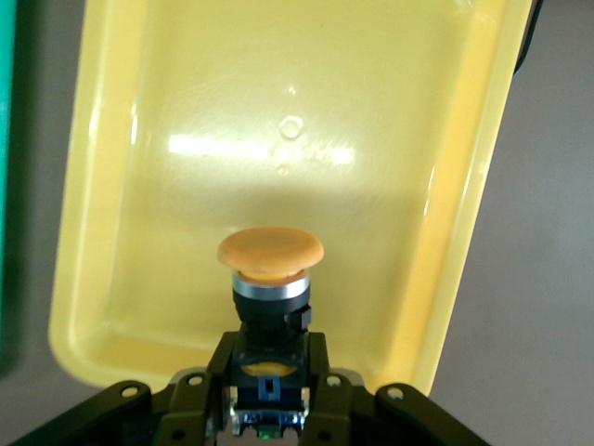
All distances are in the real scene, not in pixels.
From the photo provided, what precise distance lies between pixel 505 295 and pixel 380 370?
0.11 m

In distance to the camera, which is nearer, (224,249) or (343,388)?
(343,388)

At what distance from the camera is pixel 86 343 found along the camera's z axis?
24.6cm

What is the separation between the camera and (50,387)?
27.0 centimetres

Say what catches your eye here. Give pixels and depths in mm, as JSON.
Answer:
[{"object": "yellow tray", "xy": [185, 112], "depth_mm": 248}, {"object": "orange-capped button", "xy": [270, 269], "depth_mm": 129}]

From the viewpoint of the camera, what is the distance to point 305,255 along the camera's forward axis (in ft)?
0.44

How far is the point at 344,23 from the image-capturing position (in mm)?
245

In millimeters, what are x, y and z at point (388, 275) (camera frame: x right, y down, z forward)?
(67, 38, 271)

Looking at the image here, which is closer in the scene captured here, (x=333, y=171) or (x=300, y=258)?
(x=300, y=258)

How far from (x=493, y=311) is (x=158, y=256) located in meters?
0.26

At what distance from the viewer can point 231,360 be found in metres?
0.14

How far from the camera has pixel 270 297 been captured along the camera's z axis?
0.425 feet

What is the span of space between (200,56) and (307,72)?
0.07 m

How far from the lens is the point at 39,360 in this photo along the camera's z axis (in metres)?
0.27

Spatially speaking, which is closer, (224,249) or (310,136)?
(224,249)

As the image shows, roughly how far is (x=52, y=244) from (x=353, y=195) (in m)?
0.22

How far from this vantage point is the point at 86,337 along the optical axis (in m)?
0.25

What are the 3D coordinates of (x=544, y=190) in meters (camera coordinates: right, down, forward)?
(0.185, -0.026, 0.269)
